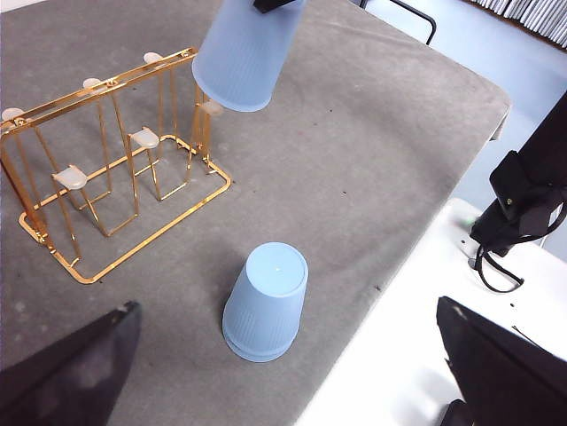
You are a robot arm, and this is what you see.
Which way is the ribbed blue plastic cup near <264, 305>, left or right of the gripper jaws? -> left
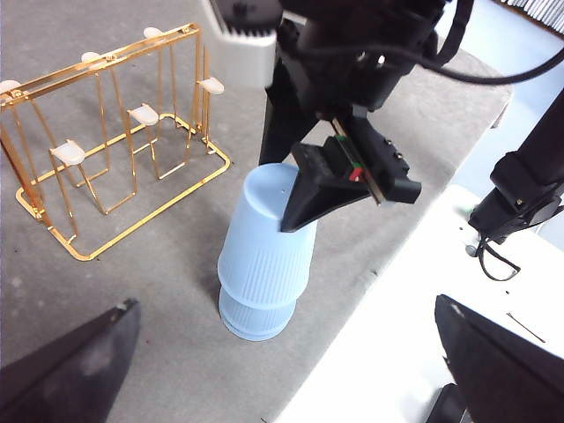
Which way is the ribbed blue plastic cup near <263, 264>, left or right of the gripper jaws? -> left
